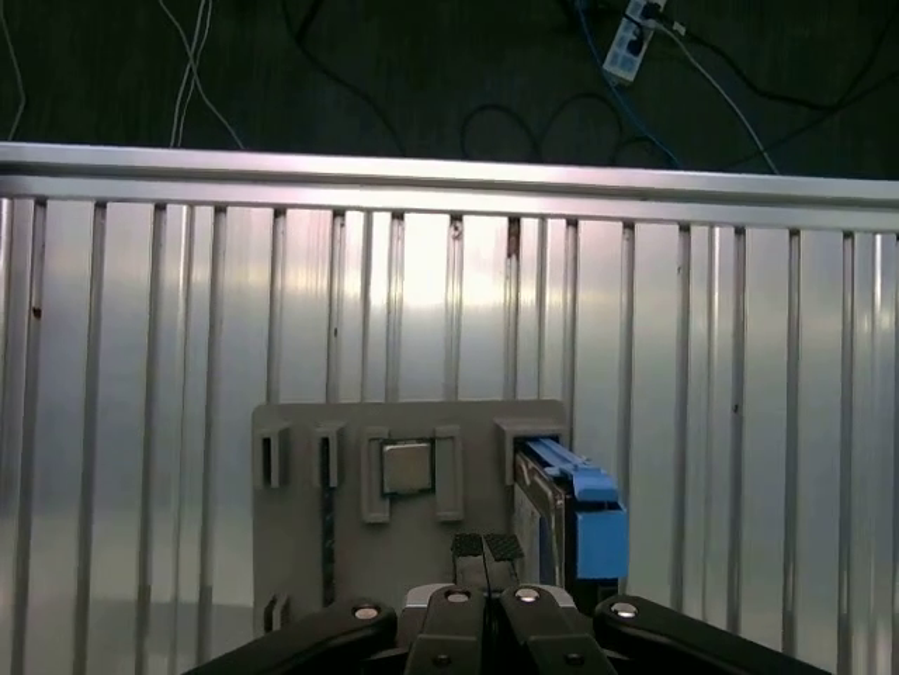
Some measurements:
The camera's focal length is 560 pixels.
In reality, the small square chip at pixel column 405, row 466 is 1.2 inches wide.
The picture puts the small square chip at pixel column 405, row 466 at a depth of 14.1 inches.
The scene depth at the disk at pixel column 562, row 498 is 8.8 inches.
